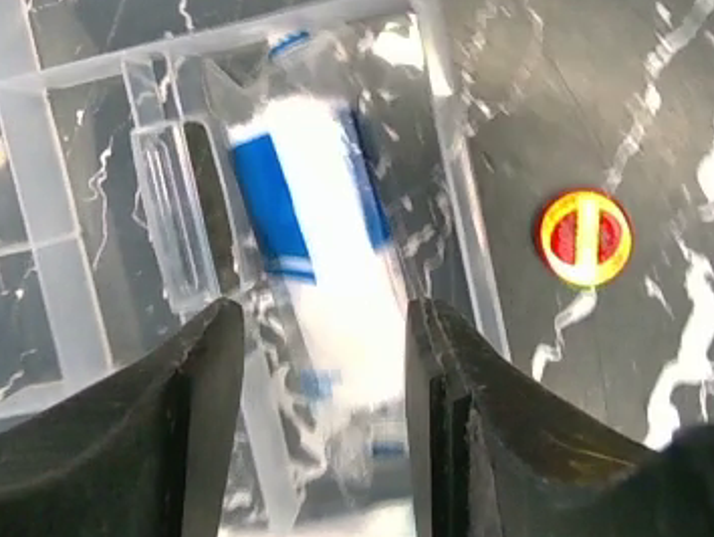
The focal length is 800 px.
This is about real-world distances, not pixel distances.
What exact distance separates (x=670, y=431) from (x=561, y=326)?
0.044 meters

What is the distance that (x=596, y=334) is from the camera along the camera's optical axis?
22.8 centimetres

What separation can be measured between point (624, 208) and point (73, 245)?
164 mm

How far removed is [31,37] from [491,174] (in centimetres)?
14.2

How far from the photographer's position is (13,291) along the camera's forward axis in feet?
0.819

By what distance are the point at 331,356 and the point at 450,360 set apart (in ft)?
0.334

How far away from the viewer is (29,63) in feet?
0.771

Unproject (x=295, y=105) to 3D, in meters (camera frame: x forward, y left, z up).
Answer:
(0.199, 0.016, 0.041)

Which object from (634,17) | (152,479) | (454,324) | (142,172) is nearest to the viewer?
(152,479)

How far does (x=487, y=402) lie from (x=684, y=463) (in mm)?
53

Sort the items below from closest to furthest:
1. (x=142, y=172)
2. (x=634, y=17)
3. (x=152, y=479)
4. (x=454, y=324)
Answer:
(x=152, y=479) < (x=454, y=324) < (x=634, y=17) < (x=142, y=172)

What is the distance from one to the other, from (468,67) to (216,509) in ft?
0.472

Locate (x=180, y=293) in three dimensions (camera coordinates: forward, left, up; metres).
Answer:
(0.240, 0.053, -0.007)

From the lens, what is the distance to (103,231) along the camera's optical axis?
0.794 feet

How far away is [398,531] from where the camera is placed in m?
0.244

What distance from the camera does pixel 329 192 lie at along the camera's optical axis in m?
0.200

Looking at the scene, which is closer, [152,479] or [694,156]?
[152,479]

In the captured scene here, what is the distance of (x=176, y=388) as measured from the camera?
97 millimetres

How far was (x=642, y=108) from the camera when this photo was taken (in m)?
0.215

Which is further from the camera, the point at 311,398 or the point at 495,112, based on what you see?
the point at 311,398

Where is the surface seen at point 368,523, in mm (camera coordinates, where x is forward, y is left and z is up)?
(247, -3, -78)

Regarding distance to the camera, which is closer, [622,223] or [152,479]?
[152,479]

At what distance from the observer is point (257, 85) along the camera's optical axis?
0.227m
